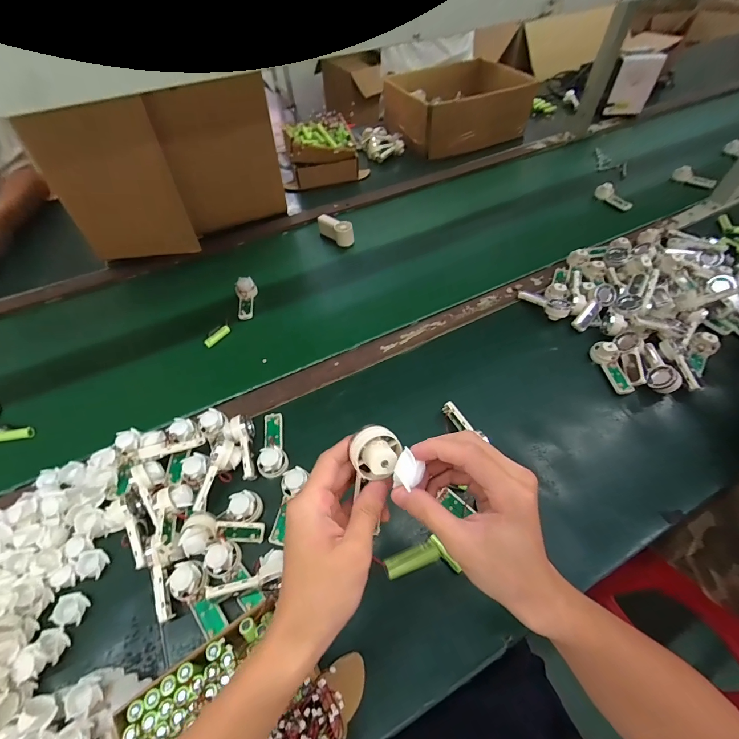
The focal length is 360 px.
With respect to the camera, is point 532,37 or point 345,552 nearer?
point 345,552

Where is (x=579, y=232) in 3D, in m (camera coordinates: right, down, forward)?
(0.561, -0.365, 0.964)

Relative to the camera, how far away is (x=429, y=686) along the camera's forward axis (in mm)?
371

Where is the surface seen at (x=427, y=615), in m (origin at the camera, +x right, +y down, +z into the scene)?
(0.064, 0.271, 0.397)

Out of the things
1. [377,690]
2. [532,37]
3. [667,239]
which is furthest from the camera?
[532,37]

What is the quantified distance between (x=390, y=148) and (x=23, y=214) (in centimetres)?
88.4

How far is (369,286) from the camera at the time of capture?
3.021 feet

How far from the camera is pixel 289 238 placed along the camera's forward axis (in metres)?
0.846

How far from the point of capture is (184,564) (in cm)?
40.4

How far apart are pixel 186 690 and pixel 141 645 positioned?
0.335ft

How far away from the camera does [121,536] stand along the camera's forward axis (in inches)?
17.42

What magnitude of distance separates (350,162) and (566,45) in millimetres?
966

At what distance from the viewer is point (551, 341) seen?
623 mm

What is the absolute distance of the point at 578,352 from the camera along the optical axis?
0.607 m

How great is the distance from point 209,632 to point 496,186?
1.077 metres

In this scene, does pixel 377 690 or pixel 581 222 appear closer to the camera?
pixel 377 690

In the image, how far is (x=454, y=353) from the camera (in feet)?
2.150

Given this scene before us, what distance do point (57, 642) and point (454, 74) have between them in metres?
1.500

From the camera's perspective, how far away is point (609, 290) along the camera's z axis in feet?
2.025

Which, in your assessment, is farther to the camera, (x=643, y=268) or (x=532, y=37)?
(x=532, y=37)

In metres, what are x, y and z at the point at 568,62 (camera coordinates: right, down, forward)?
(0.686, -1.060, 1.243)

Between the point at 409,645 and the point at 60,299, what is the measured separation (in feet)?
2.686

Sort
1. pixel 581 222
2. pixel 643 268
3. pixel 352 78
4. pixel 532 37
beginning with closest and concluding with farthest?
pixel 643 268 < pixel 581 222 < pixel 532 37 < pixel 352 78
